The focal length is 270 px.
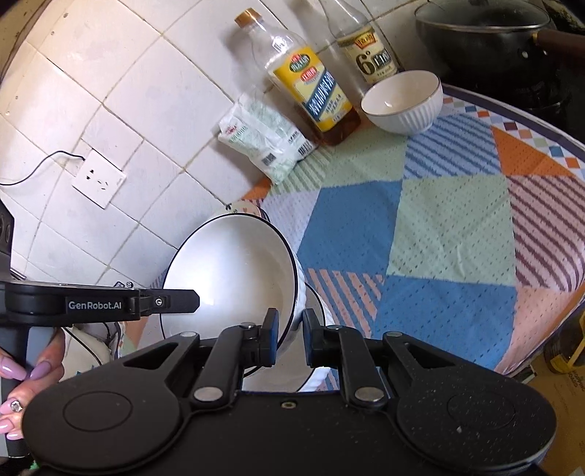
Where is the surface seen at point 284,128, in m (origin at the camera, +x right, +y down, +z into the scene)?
(-0.006, -0.203, 0.405)

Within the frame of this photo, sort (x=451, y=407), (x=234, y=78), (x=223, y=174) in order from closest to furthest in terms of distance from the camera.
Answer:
(x=451, y=407) < (x=234, y=78) < (x=223, y=174)

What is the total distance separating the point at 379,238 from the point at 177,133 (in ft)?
1.201

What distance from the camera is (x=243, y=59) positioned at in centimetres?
35.1

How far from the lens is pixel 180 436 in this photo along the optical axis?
1.69 inches

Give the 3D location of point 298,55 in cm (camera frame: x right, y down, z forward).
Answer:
(1.4, -28.1, 31.0)

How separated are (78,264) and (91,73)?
424 millimetres

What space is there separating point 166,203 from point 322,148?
1.003ft

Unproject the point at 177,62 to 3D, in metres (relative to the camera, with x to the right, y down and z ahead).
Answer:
(-0.174, -0.303, 0.325)

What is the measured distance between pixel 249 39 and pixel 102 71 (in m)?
0.247

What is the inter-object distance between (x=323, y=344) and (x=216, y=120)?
1.406 feet

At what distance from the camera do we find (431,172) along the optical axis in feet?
0.876

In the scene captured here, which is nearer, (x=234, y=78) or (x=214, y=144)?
(x=234, y=78)

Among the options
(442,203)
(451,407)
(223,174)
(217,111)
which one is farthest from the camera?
(223,174)

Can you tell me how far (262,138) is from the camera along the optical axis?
39.9cm

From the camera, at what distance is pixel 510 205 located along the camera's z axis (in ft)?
0.619

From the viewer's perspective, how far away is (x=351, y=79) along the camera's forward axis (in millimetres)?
407

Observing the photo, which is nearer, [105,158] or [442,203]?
[442,203]

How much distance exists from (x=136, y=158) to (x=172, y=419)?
48.3 cm

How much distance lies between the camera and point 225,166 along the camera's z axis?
1.540 ft

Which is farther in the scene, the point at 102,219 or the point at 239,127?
the point at 102,219

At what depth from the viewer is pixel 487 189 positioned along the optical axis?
0.212 m

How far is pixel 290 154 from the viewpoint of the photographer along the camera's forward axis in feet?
1.377
